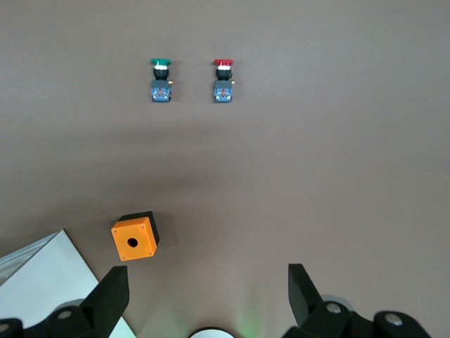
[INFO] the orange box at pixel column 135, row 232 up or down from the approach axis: Down.
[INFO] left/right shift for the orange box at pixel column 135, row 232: Left by 17.4 cm.
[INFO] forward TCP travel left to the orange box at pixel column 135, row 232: 38.8 cm.
